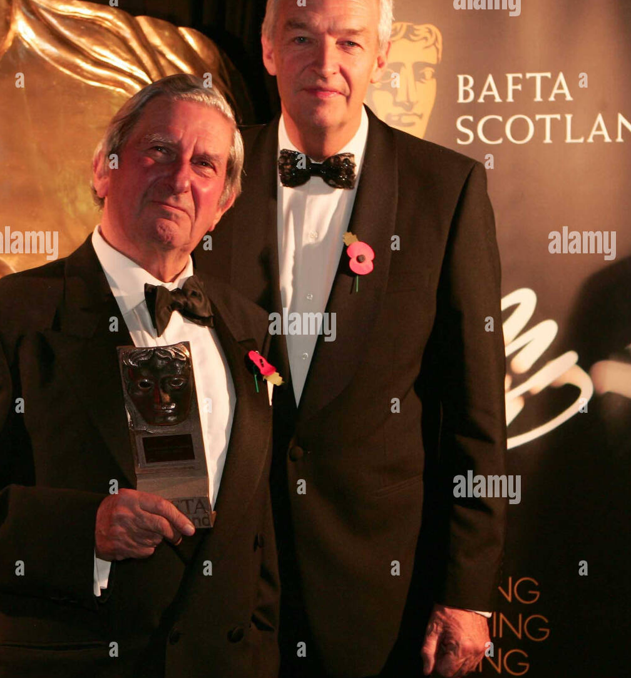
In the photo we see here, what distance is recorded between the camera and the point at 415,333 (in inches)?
80.1

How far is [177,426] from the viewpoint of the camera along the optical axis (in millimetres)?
1814

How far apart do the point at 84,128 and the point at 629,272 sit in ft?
5.30

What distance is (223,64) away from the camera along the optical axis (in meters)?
2.54

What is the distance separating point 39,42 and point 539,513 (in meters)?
1.96

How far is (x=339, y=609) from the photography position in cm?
200

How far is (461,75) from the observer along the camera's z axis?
2530mm

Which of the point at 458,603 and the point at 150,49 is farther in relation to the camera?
the point at 150,49

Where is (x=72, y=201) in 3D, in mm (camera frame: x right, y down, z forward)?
(-700, -395, 2503)

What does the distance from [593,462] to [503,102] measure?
3.48ft

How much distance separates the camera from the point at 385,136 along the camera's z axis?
2190mm

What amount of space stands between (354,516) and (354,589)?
17 centimetres

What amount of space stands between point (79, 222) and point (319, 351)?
926mm

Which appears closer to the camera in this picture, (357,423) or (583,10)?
(357,423)

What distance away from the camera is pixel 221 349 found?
77.6 inches

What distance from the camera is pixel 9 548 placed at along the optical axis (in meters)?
1.72

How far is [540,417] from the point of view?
2.50 meters

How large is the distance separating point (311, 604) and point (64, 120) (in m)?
1.52

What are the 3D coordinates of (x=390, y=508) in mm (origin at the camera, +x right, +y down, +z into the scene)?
(176, 396, 2026)

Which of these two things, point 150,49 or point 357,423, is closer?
point 357,423

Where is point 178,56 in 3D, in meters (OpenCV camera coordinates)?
(-0.39, -0.81, 2.52)
